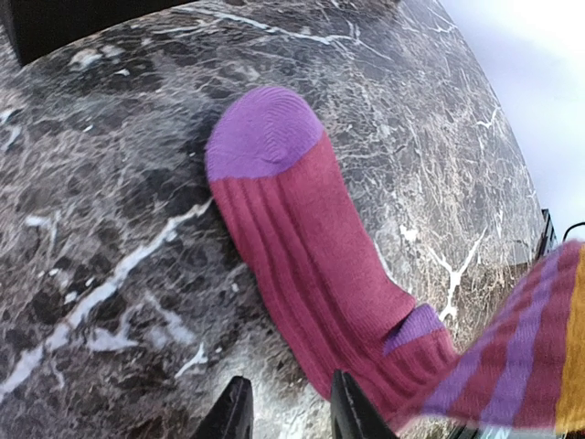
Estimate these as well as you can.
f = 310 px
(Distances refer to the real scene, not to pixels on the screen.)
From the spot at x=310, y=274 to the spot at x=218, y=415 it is 9.1 centimetres.
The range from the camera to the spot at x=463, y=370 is 7.7 centimetres.
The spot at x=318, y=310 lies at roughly 14.6 centimetres from the camera.
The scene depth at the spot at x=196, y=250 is 13.1 centimetres.
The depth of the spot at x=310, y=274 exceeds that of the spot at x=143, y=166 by 2.2 centimetres.
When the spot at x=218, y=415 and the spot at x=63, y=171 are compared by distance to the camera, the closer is the spot at x=218, y=415.
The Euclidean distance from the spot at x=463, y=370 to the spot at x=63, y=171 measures 16.2 centimetres.
